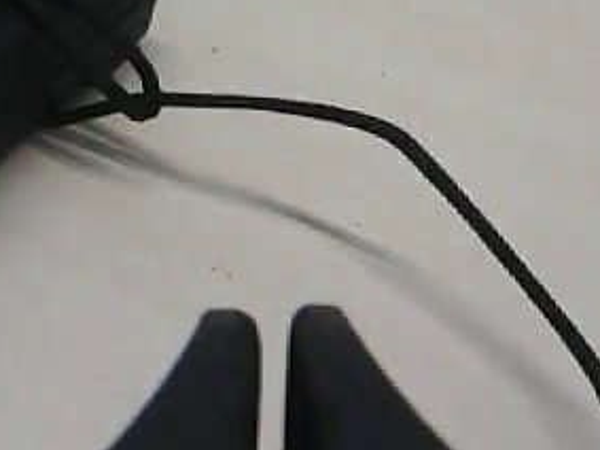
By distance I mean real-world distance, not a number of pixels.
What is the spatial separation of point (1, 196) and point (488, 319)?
7.64 inches

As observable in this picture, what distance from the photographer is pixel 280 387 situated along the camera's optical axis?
369 mm

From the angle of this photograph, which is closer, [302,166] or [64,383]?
[64,383]

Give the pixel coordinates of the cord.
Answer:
(459, 206)

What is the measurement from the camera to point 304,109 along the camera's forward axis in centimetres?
42.4

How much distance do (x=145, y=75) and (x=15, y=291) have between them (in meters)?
0.10

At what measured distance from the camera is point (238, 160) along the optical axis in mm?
440

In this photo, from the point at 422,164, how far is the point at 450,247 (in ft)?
0.12

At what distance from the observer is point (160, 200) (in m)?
0.42

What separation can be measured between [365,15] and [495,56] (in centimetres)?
6.7

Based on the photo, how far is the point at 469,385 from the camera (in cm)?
38.5

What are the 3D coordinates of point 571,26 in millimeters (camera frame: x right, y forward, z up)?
(142, 552, 104)

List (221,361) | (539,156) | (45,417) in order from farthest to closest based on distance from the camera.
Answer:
1. (539,156)
2. (45,417)
3. (221,361)

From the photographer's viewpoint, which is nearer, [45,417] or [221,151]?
[45,417]

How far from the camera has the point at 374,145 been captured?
46.2 cm

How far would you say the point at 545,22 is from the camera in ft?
1.81

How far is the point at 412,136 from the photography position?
1.541 ft

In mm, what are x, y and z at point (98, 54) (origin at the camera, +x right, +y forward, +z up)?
(-80, 407, 68)
